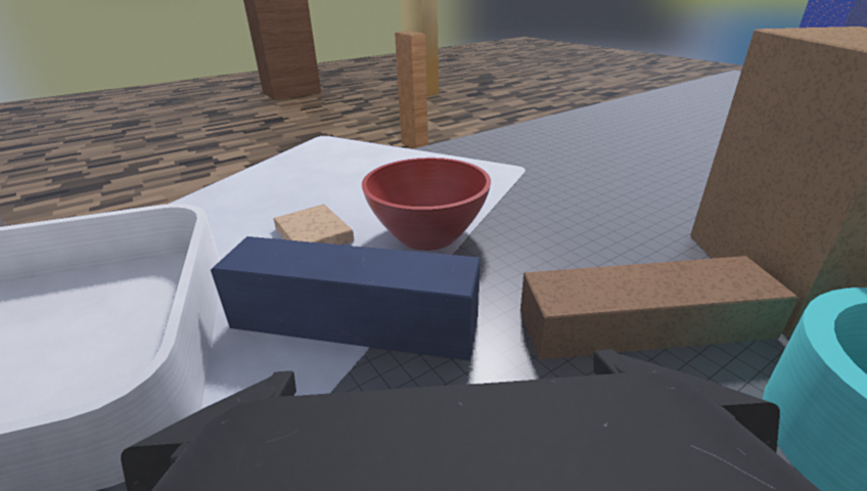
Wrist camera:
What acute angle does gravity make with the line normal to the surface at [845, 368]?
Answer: Approximately 0 deg
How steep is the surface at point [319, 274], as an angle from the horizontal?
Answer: Approximately 1 deg
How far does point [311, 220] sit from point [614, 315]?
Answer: Approximately 230 millimeters
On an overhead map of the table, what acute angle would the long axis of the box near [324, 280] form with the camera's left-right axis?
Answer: Approximately 12 deg
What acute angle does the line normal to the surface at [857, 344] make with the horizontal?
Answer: Approximately 0 deg
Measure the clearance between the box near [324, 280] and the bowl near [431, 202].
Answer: Approximately 44 millimeters
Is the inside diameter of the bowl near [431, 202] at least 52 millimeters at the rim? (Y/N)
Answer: Y
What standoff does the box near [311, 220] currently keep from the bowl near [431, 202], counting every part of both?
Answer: Approximately 22 millimeters
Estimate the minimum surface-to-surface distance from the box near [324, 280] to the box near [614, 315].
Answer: Approximately 26 millimeters
